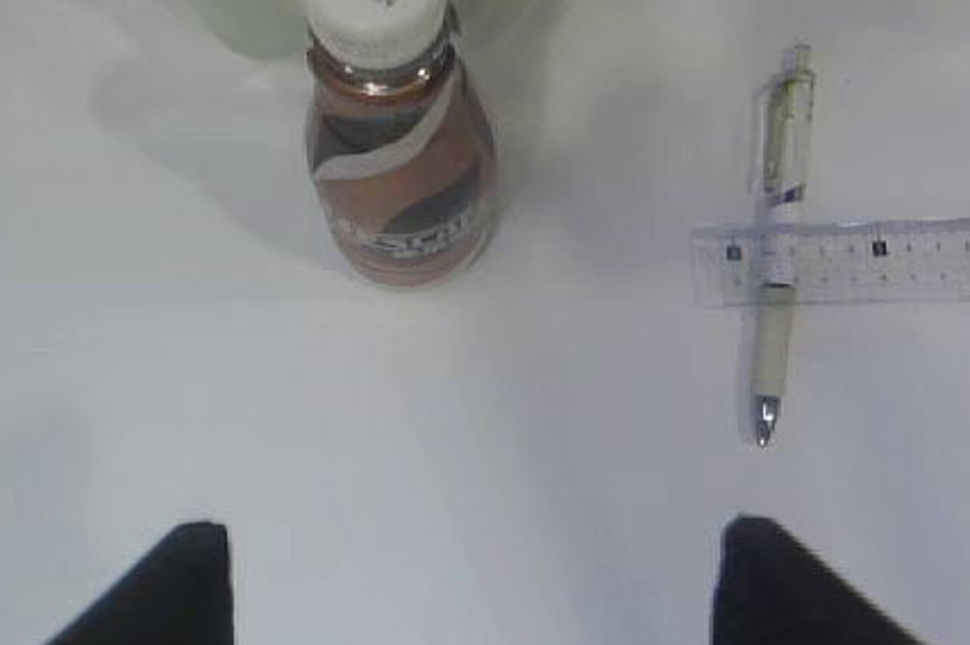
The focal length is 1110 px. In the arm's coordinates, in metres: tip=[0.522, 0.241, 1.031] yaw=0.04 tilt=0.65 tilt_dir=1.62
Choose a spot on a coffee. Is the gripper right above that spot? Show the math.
Coffee: pixel (398, 139)
Where the gripper would land: (468, 618)
Error right in the image: about -0.018 m
Error up in the image: about 0.117 m
Image right, in the arm's axes = (cos(yaw), sin(yaw)) = (cos(0.04), sin(0.04)) = (0.999, 0.040)
Image up, in the arm's axes = (-sin(yaw), cos(yaw)) = (-0.040, 0.999)
Move = error right * image right + error up * image up = -0.018 * (0.999, 0.040) + 0.117 * (-0.040, 0.999) = (-0.023, 0.116) m
Target = tip + move = (0.522, 0.241) + (-0.023, 0.116) = (0.499, 0.357) m
Distance to move = sqrt((-0.023)^2 + 0.116^2) = 0.118 m
Lined up (within 0.02 m)? 0.118 >= 0.02, so no
